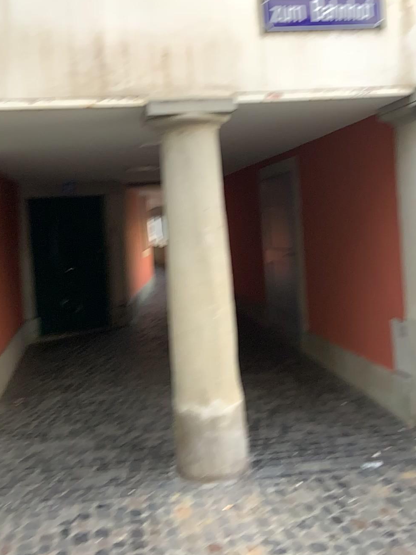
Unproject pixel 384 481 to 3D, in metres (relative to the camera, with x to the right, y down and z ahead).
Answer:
(1.00, 1.15, 3.86)

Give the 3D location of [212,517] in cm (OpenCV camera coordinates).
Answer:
(3, 124, 359)

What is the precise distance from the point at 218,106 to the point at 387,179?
1.44 metres

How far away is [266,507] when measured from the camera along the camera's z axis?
3654 millimetres

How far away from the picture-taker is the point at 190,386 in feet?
13.2

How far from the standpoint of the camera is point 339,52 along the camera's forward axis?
403 centimetres

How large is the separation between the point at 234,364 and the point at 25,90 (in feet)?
6.62

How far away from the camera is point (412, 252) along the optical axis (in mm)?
4356

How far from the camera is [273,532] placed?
337 centimetres

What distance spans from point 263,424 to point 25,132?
2.61 m

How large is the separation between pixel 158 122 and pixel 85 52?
601 millimetres

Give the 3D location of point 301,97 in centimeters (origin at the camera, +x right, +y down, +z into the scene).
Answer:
(57, -109, 403)

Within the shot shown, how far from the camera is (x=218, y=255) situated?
4026 mm

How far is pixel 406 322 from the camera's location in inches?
178

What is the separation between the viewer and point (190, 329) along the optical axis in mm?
4011

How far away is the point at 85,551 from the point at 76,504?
0.57 m

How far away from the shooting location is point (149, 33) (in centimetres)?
384
